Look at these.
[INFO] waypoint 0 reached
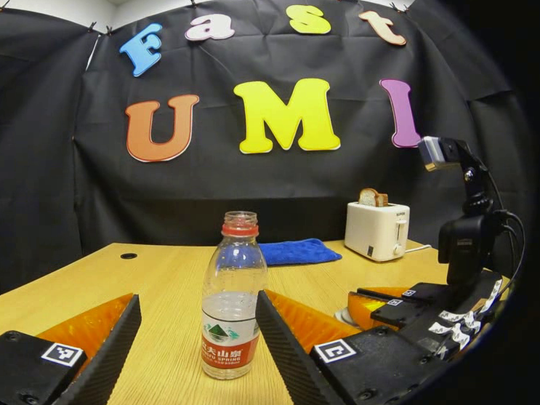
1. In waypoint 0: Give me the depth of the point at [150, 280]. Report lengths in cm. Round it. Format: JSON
{"result_cm": 42}
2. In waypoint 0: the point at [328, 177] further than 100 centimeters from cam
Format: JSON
{"result": false}
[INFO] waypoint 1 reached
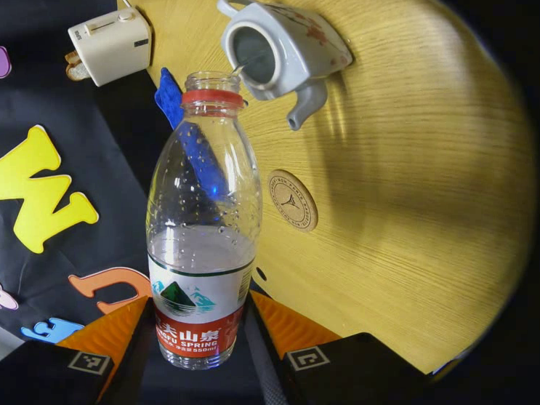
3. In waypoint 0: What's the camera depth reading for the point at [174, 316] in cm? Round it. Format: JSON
{"result_cm": 30}
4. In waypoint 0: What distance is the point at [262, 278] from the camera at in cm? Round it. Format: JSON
{"result_cm": 17}
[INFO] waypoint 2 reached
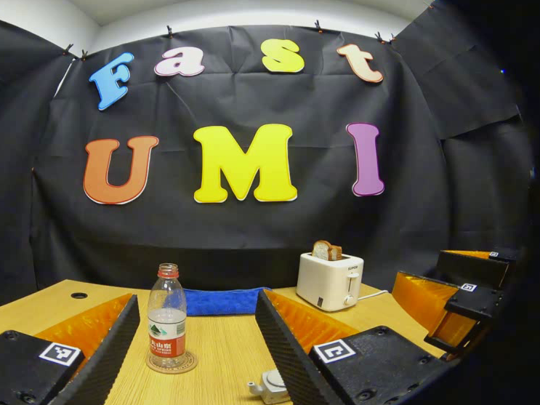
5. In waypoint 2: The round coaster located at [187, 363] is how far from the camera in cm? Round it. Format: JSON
{"result_cm": 28}
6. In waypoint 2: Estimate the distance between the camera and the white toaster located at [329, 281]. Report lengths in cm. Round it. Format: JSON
{"result_cm": 52}
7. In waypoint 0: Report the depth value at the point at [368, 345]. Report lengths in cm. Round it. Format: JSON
{"result_cm": 7}
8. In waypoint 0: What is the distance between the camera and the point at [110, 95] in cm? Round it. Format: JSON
{"result_cm": 68}
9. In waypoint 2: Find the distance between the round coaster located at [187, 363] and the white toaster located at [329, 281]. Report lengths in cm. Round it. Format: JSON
{"result_cm": 37}
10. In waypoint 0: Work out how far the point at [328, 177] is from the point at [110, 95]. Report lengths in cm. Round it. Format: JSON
{"result_cm": 91}
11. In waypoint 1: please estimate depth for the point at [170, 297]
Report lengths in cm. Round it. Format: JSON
{"result_cm": 9}
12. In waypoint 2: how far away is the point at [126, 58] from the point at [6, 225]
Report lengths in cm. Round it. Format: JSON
{"result_cm": 100}
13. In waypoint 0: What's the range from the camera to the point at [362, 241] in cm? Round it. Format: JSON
{"result_cm": 60}
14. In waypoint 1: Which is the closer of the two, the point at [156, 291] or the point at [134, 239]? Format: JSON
{"result": "point at [156, 291]"}
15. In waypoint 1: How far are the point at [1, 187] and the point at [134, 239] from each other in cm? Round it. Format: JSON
{"result_cm": 44}
